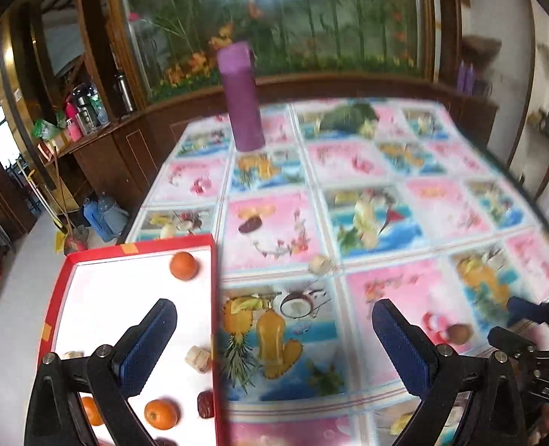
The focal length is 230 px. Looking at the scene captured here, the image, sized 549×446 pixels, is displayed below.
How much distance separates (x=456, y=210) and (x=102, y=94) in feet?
5.835

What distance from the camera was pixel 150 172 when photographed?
1422mm

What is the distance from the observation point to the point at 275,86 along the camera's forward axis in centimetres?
114.3

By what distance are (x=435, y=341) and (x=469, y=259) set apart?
134mm

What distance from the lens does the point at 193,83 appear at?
1.134 meters

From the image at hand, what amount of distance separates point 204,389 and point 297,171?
35.2 cm

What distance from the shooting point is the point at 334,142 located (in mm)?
465

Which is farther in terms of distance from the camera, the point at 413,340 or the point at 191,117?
the point at 191,117

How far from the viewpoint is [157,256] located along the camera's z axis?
287 millimetres

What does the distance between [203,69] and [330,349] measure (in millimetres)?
1415

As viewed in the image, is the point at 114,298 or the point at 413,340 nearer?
the point at 413,340

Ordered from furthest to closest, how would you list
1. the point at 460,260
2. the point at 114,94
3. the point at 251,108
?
the point at 114,94 > the point at 251,108 > the point at 460,260

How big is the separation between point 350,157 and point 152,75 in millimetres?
1373

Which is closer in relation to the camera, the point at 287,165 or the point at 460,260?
the point at 460,260

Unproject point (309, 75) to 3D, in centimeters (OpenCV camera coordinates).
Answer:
(19.6, -83.0, 111.0)

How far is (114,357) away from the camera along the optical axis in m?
0.057

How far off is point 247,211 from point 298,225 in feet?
0.268

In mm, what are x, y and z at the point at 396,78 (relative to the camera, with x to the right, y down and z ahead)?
(717, -863, 1053)

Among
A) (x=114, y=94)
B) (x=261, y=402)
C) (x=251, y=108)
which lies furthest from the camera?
(x=114, y=94)

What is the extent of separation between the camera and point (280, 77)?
3.665 ft

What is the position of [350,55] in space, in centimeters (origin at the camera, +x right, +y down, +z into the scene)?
(44.4, -100.0, 107.1)

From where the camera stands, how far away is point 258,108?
426 mm

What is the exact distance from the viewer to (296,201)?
345mm
